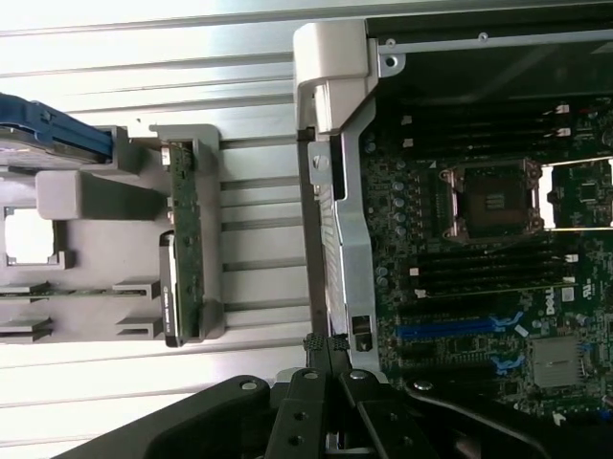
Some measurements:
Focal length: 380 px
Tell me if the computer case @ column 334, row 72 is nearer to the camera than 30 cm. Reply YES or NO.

YES

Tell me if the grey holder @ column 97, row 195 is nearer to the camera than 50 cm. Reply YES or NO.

YES

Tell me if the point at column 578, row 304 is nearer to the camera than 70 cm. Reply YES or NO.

YES

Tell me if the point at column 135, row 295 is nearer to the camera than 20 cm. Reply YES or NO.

NO

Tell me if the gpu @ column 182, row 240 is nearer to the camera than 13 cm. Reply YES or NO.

NO

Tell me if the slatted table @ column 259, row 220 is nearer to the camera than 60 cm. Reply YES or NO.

YES

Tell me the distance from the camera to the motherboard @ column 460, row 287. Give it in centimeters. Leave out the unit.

34.5

